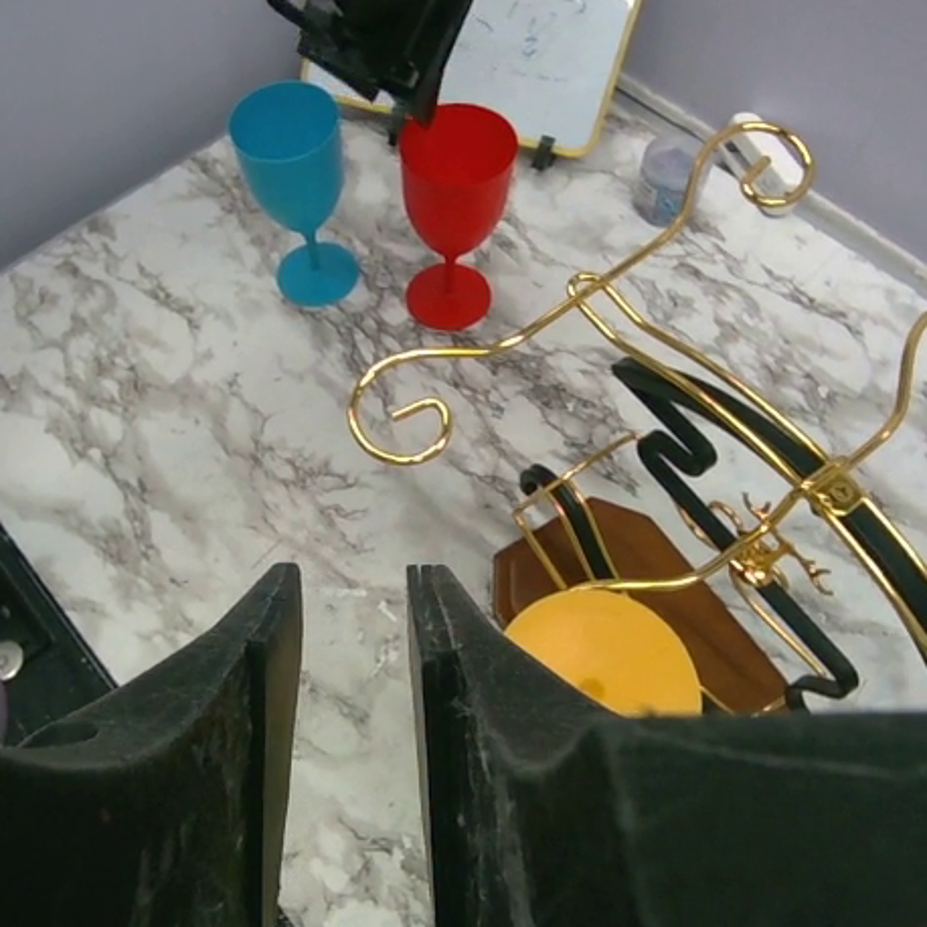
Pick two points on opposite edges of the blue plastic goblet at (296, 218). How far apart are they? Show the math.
Actual size ≈ 18.2 cm
Edges: (279, 82), (307, 305)
Size in pixels = √((307 - 279)² + (305 - 82)²) = 225 px
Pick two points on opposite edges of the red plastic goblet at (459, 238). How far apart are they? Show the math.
Actual size ≈ 18.1 cm
Edges: (459, 104), (459, 328)
Size in pixels = 328 - 104 = 224 px
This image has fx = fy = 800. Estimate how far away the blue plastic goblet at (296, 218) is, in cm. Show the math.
Depth = focal length × actual size / size in pixels = 800 × 18.2 / 225 = 64.7 cm
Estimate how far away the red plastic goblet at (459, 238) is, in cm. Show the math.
Depth = focal length × actual size / size in pixels = 800 × 18.1 / 224 = 64.6 cm
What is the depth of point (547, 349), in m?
0.670
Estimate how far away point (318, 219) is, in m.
0.626
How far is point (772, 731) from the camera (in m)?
0.035
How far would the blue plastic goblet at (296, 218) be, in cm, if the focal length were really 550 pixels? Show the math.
Depth = focal length × actual size / size in pixels = 550 × 18.2 / 225 = 44.5 cm
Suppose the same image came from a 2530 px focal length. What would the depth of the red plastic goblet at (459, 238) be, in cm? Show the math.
Depth = focal length × actual size / size in pixels = 2530 × 18.1 / 224 = 204.4 cm
